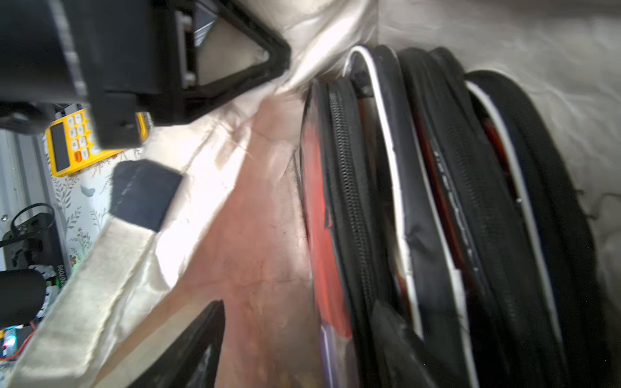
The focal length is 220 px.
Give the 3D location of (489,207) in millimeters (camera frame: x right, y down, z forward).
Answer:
(80, 7, 93)

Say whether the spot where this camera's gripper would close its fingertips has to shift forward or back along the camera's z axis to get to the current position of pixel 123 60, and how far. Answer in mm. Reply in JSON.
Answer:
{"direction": "back", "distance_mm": 25}

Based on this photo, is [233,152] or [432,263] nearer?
[432,263]

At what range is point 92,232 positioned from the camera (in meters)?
0.295

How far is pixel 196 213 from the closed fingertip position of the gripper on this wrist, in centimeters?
8.7

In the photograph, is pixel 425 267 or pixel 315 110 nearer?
pixel 425 267

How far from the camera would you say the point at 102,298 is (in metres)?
0.110

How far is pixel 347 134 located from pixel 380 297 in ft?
0.254

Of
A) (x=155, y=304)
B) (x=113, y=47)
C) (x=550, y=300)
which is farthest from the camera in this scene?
(x=155, y=304)

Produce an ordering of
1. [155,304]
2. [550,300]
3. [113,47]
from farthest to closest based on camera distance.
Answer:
[155,304]
[550,300]
[113,47]

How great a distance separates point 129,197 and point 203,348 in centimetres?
9.7

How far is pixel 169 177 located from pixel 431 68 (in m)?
0.162

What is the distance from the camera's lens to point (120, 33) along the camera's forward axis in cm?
6.8

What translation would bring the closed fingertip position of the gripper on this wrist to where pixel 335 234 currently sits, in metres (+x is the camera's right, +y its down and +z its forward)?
(0.016, -0.030, 0.014)

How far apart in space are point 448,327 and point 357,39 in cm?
15.1

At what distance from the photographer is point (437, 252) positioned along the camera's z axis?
0.301 ft

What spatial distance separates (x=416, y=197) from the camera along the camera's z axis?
9.7 centimetres

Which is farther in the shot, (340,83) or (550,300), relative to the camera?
(340,83)

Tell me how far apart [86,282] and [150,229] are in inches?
1.36

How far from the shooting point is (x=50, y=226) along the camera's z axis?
29.9 centimetres

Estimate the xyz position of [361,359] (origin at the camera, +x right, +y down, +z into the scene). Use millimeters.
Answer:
(27, 70, 96)

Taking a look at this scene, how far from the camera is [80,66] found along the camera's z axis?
0.065 metres

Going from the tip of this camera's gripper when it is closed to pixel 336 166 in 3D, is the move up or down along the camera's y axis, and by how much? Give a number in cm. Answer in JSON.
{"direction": "up", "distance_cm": 6.3}

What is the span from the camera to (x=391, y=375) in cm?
8.4

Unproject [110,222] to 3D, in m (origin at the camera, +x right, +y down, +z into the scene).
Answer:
(-0.106, 0.017, 0.121)

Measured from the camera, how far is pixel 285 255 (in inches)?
10.00
